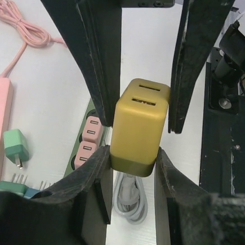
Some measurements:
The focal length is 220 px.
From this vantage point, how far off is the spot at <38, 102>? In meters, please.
Its depth is about 0.454m.
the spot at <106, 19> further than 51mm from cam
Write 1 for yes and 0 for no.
1
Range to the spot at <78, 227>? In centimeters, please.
Estimated at 6.3cm.
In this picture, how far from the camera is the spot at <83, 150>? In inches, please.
Roughly 13.1in.
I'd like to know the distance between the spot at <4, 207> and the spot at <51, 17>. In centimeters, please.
Close to 8.6cm.
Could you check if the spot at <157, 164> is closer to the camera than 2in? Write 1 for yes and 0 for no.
0
